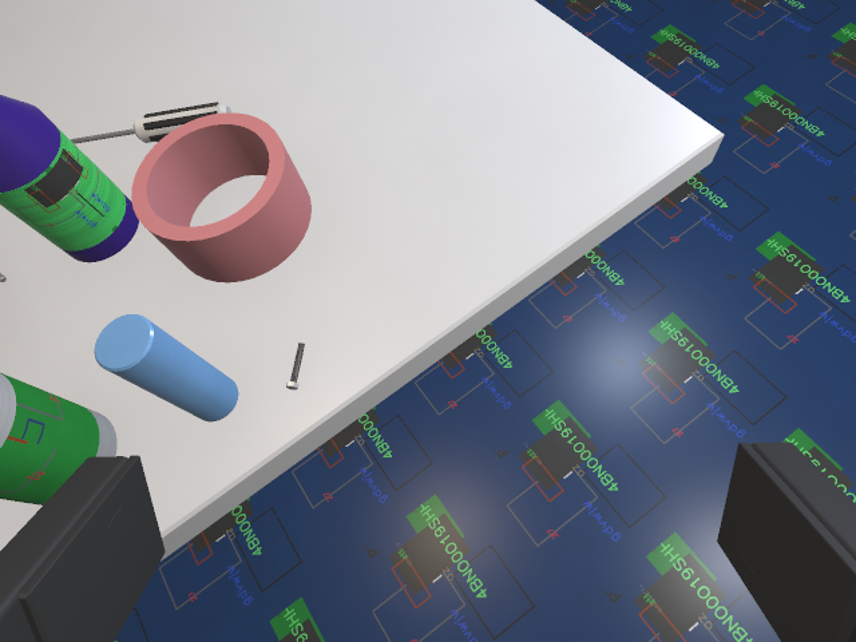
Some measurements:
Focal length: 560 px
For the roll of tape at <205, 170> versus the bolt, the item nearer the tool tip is the bolt.
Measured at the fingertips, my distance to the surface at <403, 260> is 9.8 inches.
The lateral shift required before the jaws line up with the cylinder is 4.8 inches left.
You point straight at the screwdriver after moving 7.6 inches left and 2.0 inches up.
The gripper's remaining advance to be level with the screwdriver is 13.2 inches.
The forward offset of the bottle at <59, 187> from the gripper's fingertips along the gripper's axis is 9.5 inches.
